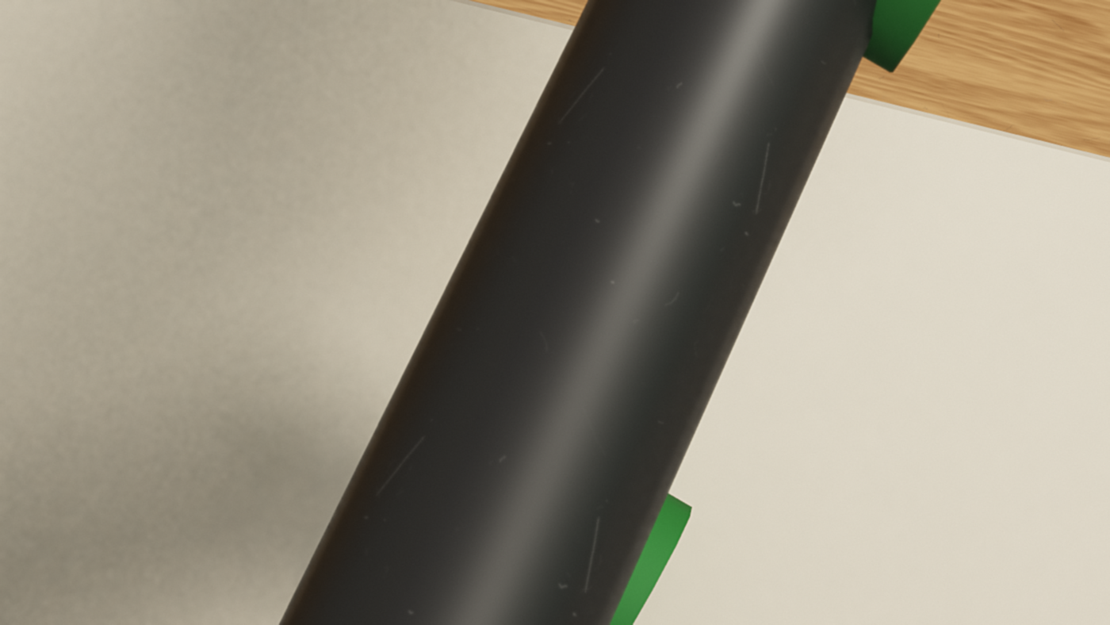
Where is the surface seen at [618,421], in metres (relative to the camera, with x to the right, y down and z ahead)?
(0.009, 0.016, 0.360)

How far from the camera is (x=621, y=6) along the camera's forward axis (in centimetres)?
38.6

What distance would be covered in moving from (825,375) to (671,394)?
0.43 meters

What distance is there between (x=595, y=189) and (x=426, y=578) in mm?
65

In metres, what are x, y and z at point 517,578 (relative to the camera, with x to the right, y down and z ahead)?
(-0.005, 0.038, 0.349)

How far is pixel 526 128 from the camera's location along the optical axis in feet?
1.29

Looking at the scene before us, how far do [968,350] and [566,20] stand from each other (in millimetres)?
806

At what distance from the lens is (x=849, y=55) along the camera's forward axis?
0.39 m

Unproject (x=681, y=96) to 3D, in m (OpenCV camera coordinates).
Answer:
(0.019, -0.033, 0.374)

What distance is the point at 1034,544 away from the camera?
0.79m

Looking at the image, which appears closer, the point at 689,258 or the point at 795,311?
the point at 689,258

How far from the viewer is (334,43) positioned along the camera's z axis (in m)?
0.80

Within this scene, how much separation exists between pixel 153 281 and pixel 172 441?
0.171 ft

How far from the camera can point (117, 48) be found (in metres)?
0.80

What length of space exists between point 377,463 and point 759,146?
0.252ft

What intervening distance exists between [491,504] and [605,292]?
0.120ft

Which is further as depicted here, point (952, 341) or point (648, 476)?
point (952, 341)

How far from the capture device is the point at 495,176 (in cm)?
79.7

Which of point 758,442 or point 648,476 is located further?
point 758,442

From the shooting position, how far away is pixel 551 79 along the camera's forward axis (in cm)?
39.4

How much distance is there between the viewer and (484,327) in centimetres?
36.3
